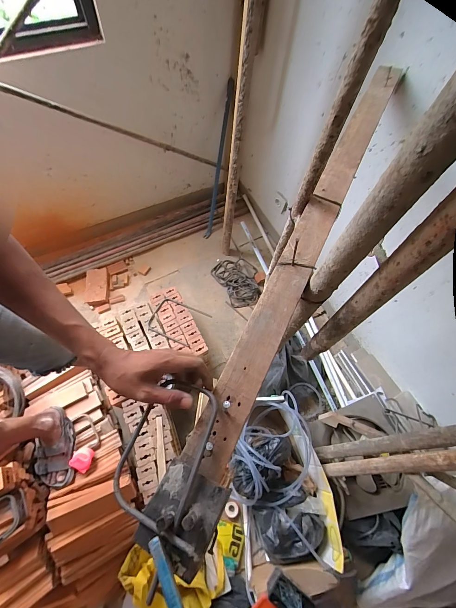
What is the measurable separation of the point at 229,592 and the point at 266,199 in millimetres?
1694

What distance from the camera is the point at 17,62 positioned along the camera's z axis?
0.896 meters

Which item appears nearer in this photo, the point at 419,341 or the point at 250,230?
the point at 419,341

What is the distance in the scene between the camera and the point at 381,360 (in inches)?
48.84

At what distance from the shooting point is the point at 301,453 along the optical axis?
41.35 inches

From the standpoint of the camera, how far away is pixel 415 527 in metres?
0.819

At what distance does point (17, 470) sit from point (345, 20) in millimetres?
1619

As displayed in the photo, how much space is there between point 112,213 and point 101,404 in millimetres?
1027

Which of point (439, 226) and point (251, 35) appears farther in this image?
point (251, 35)

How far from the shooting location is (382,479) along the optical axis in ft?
3.399

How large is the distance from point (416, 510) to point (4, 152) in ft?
6.161

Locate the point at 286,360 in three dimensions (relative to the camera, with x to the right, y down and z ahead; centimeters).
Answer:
(24.3, 23.5, 115.4)

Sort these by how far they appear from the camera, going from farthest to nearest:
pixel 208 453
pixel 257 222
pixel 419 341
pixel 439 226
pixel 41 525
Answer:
pixel 257 222, pixel 419 341, pixel 41 525, pixel 208 453, pixel 439 226

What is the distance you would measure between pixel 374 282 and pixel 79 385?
3.647 feet

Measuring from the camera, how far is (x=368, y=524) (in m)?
0.986

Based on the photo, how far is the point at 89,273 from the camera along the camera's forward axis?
1414 mm

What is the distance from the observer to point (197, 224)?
1662 millimetres

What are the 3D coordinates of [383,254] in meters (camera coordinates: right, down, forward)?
(0.212, -0.067, 0.381)

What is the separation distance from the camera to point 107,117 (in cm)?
107.7

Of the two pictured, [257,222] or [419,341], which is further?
[257,222]

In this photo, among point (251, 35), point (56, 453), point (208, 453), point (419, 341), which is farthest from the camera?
point (419, 341)

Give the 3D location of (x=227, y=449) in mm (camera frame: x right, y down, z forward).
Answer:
(-1, 186, 356)

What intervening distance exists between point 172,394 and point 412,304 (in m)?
0.941
